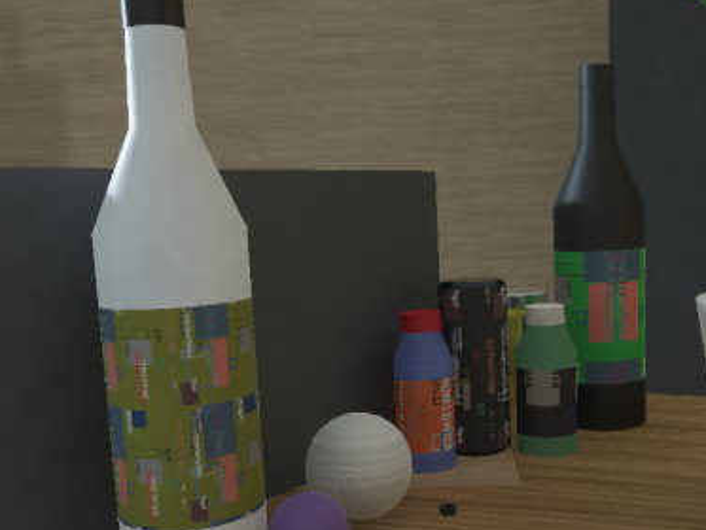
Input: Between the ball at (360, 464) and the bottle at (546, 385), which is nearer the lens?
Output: The ball
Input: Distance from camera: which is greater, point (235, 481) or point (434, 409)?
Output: Point (434, 409)
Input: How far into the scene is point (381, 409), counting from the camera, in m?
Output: 0.669 meters
